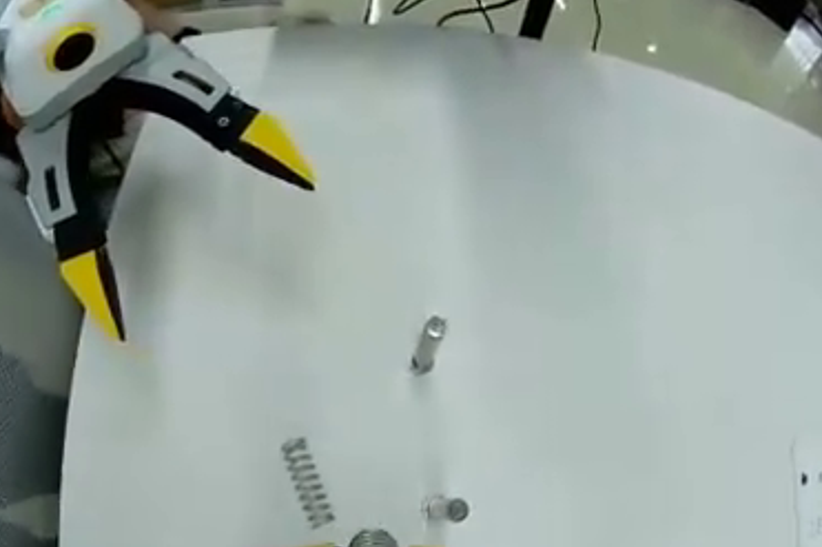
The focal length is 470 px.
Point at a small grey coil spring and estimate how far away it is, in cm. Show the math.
Location: (302, 468)
Endpoints: (290, 439), (323, 524)
Apparent size = sqrt((323 - 290)^2 + (524 - 439)^2) = 91 px
True size ≈ 5.3 cm
Distance = focal length * true size / apparent size = 470 * 5.3 / 91 = 27.4 cm
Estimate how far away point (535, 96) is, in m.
0.38
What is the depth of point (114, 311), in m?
0.21
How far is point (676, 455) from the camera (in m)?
0.27
